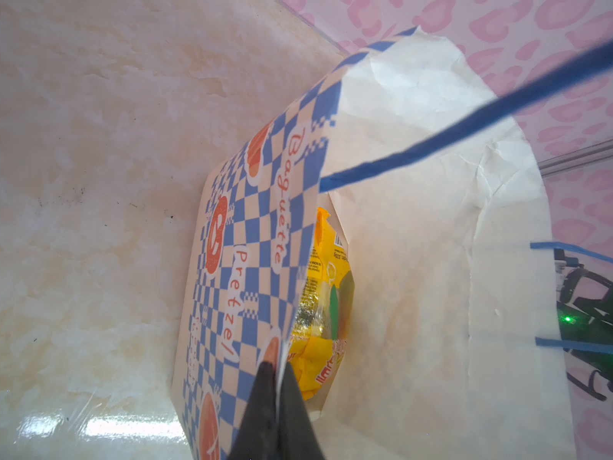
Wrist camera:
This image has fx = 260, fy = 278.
more distant of the point at (x=354, y=41) / the point at (x=174, y=347) - the point at (x=354, y=41)
nearest to cam (the point at (x=250, y=117)|the point at (x=123, y=254)) - the point at (x=123, y=254)
distance camera to the point at (x=118, y=296) - 260 mm
true distance the point at (x=118, y=296) to the point at (x=174, y=347) - 83 mm
the point at (x=31, y=147) camera distance - 237 mm
straight-line distance the point at (x=156, y=188) to the point at (x=354, y=41) - 496 mm
